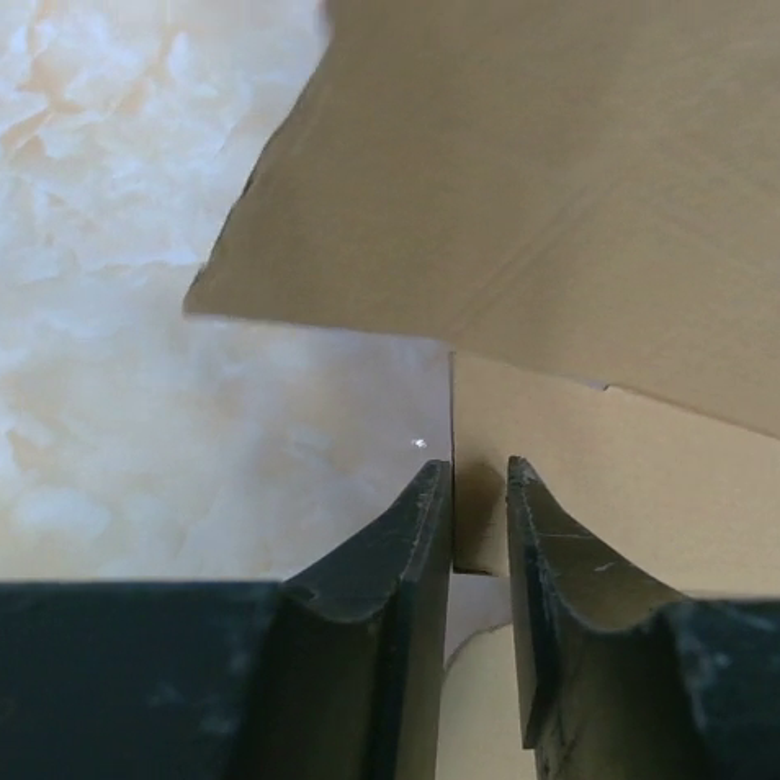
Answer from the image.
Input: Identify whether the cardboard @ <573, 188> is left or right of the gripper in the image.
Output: Right
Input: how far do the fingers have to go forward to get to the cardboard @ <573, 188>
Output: 3.6 cm
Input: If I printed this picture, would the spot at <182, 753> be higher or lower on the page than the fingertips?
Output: Lower
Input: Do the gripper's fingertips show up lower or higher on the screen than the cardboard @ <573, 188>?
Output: Lower
